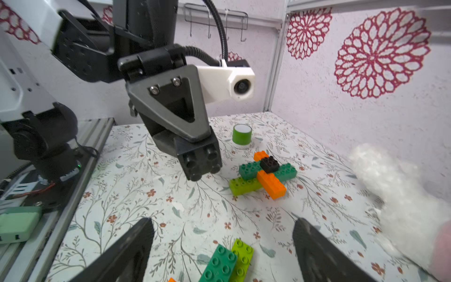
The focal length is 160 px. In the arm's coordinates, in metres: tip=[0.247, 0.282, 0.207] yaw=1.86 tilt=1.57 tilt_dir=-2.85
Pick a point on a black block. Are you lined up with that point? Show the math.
Black block: at (269, 163)
Going straight down, the gripper lands: below the picture
Offset right in the picture ≈ 0.110 m
Offset up in the picture ≈ 0.244 m
Picture right, in the arm's axes = (cos(yaw), sin(yaw)) = (cos(1.86), sin(1.86)) = (-0.285, 0.958)
Picture up, in the arm's axes = (-sin(yaw), cos(yaw)) = (-0.958, -0.285)
Move = offset right × picture right + offset up × picture up = 0.110 × (-0.285, 0.958) + 0.244 × (-0.958, -0.285) = (-0.265, 0.036) m
New position = tip + move = (0.247, 0.282) + (-0.265, 0.036) = (-0.018, 0.318) m
Distance to move = √((-0.265)² + 0.036²) = 0.267 m
Lined up (within 0.02 m)? 0.267 ≥ 0.02, so no
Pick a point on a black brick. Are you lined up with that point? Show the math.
Black brick: at (200, 162)
Going straight down, the gripper lands: below the picture
Offset right in the picture ≈ -0.020 m
Offset up in the picture ≈ 0.035 m
Picture right, in the arm's axes = (cos(yaw), sin(yaw)) = (cos(1.86), sin(1.86)) = (-0.285, 0.958)
Picture up, in the arm's axes = (-sin(yaw), cos(yaw)) = (-0.958, -0.285)
Move = offset right × picture right + offset up × picture up = -0.020 × (-0.285, 0.958) + 0.035 × (-0.958, -0.285) = (-0.028, -0.029) m
New position = tip + move = (0.247, 0.282) + (-0.028, -0.029) = (0.219, 0.253) m
Distance to move = √((-0.028)² + (-0.029)²) = 0.040 m
Lined up (within 0.02 m)? 0.040 ≥ 0.02, so no
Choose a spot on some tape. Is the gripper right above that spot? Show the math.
Tape: at (241, 137)
Going straight down, the gripper lands: below the picture
Offset right in the picture ≈ 0.057 m
Offset up in the picture ≈ 0.386 m
Picture right, in the arm's axes = (cos(yaw), sin(yaw)) = (cos(1.86), sin(1.86)) = (-0.285, 0.958)
Picture up, in the arm's axes = (-sin(yaw), cos(yaw)) = (-0.958, -0.285)
Move = offset right × picture right + offset up × picture up = 0.057 × (-0.285, 0.958) + 0.386 × (-0.958, -0.285) = (-0.386, -0.055) m
New position = tip + move = (0.247, 0.282) + (-0.386, -0.055) = (-0.139, 0.227) m
Distance to move = √((-0.386)² + (-0.055)²) = 0.390 m
Lined up (within 0.02 m)? 0.390 ≥ 0.02, so no
